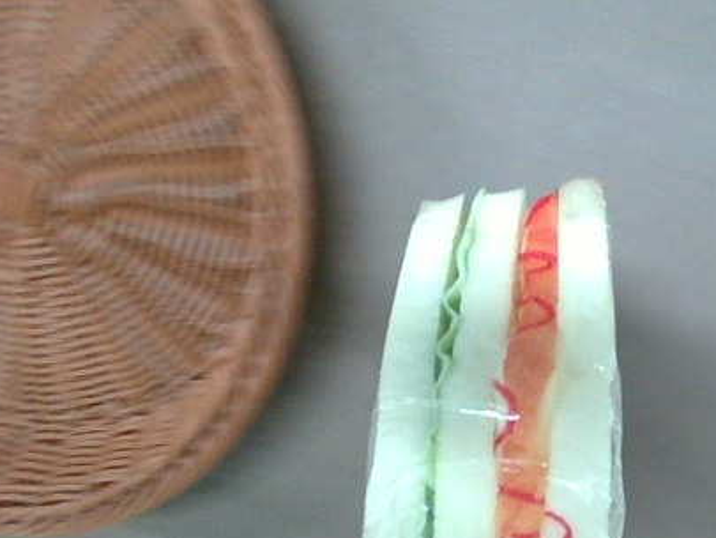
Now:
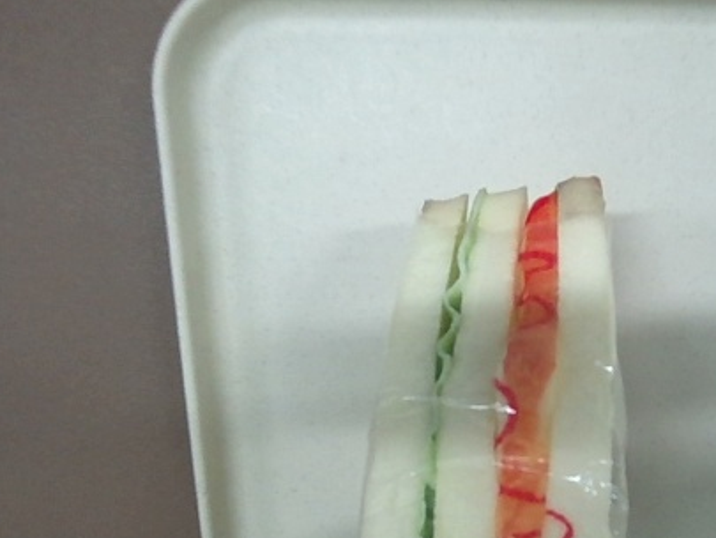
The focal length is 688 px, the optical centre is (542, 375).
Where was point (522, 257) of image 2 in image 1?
moved
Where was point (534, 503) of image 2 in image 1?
moved
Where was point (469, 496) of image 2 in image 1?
moved
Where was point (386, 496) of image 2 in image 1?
moved
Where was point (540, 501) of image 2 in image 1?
moved
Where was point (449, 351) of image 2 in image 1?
moved
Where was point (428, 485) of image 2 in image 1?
moved
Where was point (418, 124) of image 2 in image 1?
out of view
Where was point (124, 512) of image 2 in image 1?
out of view
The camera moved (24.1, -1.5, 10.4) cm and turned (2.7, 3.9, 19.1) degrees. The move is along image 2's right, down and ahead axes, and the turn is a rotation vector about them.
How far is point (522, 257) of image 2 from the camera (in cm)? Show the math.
Same point in image 1: it moved, so can't triangulate
Depth ≈ 14.6 cm
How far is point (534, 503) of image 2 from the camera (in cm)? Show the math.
Same point in image 1: it moved, so can't triangulate
Depth ≈ 12.4 cm
